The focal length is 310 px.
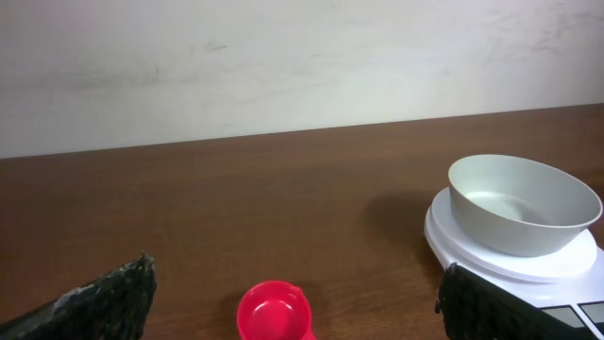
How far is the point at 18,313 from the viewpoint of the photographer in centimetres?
28.4

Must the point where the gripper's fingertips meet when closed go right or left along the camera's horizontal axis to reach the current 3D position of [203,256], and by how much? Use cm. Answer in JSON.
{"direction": "left", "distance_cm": 10.9}

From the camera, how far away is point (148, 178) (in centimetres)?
49.2

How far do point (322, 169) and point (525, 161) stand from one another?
0.267m

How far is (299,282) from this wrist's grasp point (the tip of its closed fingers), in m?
0.223

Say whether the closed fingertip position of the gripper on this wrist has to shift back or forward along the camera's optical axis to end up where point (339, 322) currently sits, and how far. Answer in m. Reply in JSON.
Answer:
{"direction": "forward", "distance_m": 0.170}

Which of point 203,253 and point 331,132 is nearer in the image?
point 203,253

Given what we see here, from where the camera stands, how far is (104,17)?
1.619ft

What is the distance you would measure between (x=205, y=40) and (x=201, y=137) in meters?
0.183

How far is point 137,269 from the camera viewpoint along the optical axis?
0.280ft

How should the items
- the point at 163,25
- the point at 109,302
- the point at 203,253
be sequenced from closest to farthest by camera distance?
the point at 109,302
the point at 203,253
the point at 163,25

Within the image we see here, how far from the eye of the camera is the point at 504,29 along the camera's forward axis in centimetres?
59.7

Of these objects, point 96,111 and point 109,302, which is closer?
point 109,302

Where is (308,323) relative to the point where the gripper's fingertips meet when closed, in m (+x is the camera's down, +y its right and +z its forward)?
(0.086, 0.005, 0.143)

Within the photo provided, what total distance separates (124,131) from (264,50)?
31.0 cm

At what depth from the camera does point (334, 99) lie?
0.616 meters

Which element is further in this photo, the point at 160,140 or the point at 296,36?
the point at 160,140

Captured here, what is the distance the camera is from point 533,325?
0.203 feet

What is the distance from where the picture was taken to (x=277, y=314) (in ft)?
0.851

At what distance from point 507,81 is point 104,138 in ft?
2.736

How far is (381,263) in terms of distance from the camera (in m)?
0.321

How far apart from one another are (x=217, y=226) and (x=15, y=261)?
223mm

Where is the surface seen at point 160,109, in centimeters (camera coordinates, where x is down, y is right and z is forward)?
(-11.6, -26.7, 57.4)

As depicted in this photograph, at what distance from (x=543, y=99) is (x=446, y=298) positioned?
0.798 metres

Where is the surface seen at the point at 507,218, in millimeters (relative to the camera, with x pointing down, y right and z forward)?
(39, 165, 245)

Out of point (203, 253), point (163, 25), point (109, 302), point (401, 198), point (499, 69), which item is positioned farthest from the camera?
point (499, 69)

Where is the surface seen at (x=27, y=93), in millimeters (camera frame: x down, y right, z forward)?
(-135, -478, 528)
